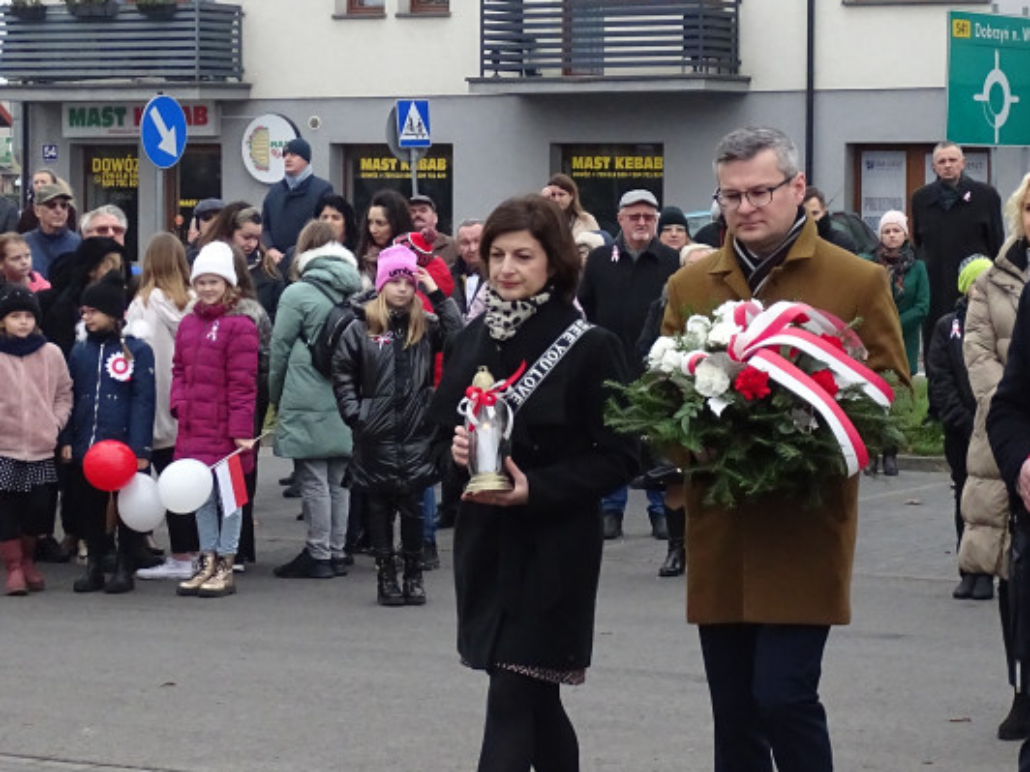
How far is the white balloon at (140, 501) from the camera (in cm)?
1385.2
